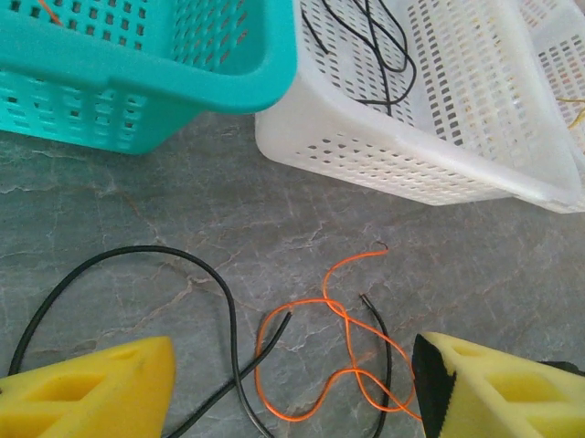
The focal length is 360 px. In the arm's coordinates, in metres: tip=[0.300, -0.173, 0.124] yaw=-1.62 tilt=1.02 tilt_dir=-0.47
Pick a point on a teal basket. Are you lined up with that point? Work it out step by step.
Teal basket: pixel (114, 79)
Going straight down, the gripper lands at: (171, 369)
Offset right in the picture: about -0.055 m
Offset up in the picture: about 0.067 m
Picture right, in the arm's axes = (cos(yaw), sin(yaw)) = (cos(-1.62), sin(-1.62)) = (-0.049, -0.999)
Picture up, in the arm's axes = (-sin(yaw), cos(yaw)) = (0.999, -0.049)
Move = offset right * picture right + offset up * picture up = -0.055 * (-0.049, -0.999) + 0.067 * (0.999, -0.049) = (0.070, 0.052) m
Target = tip + move = (0.300, -0.173) + (0.070, 0.052) = (0.370, -0.121) m
Length of the move = sqrt(0.070^2 + 0.052^2) = 0.087 m
Lined up (within 0.02 m)? 0.087 >= 0.02, so no
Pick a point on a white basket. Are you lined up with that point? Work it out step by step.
White basket: pixel (478, 132)
Going straight down, the gripper lands at: (171, 369)
Offset right in the picture: about 0.235 m
Offset up in the picture: about 0.205 m
Picture right, in the arm's axes = (cos(yaw), sin(yaw)) = (cos(-1.62), sin(-1.62)) = (-0.049, -0.999)
Picture up, in the arm's axes = (-sin(yaw), cos(yaw)) = (0.999, -0.049)
Move = offset right * picture right + offset up * picture up = 0.235 * (-0.049, -0.999) + 0.205 * (0.999, -0.049) = (0.193, -0.245) m
Target = tip + move = (0.300, -0.173) + (0.193, -0.245) = (0.493, -0.418) m
Length of the move = sqrt(0.193^2 + (-0.245)^2) = 0.312 m
Lined up (within 0.02 m)? 0.312 >= 0.02, so no
